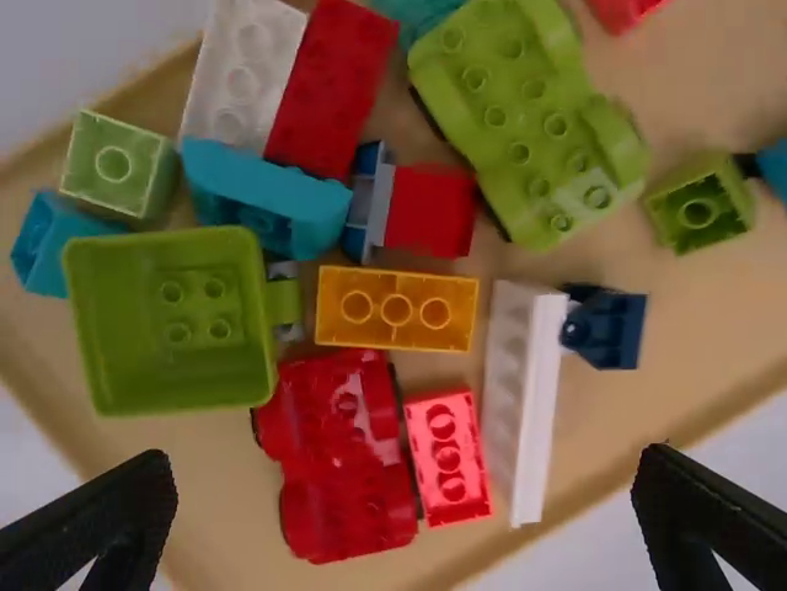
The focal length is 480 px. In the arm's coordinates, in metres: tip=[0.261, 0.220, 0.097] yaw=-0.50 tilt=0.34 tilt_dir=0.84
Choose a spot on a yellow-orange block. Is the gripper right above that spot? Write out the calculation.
Yellow-orange block: pixel (395, 308)
Where the gripper would land: (385, 355)
Error right in the picture: about 0.005 m
Error up in the picture: about 0.019 m
Picture right, in the arm's axes = (cos(yaw), sin(yaw)) = (cos(-0.50), sin(-0.50)) = (0.878, -0.479)
Picture up, in the arm's axes = (-sin(yaw), cos(yaw)) = (0.479, 0.878)
Move = error right * picture right + error up * picture up = 0.005 * (0.878, -0.479) + 0.019 * (0.479, 0.878) = (0.013, 0.014) m
Target = tip + move = (0.261, 0.220) + (0.013, 0.014) = (0.274, 0.234) m
Distance to move = sqrt(0.013^2 + 0.014^2) = 0.019 m
Lined up (within 0.02 m)? 0.019 < 0.02, so yes
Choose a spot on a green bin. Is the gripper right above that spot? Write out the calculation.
Green bin: pixel (174, 320)
Where the gripper would land: (385, 355)
Error right in the picture: about -0.078 m
Error up in the picture: about 0.016 m
Picture right, in the arm's axes = (cos(yaw), sin(yaw)) = (cos(-0.50), sin(-0.50)) = (0.878, -0.479)
Picture up, in the arm's axes = (-sin(yaw), cos(yaw)) = (0.479, 0.878)
Move = error right * picture right + error up * picture up = -0.078 * (0.878, -0.479) + 0.016 * (0.479, 0.878) = (-0.061, 0.051) m
Target = tip + move = (0.261, 0.220) + (-0.061, 0.051) = (0.200, 0.271) m
Distance to move = sqrt((-0.061)^2 + 0.051^2) = 0.080 m
Lined up (within 0.02 m)? 0.080 >= 0.02, so no
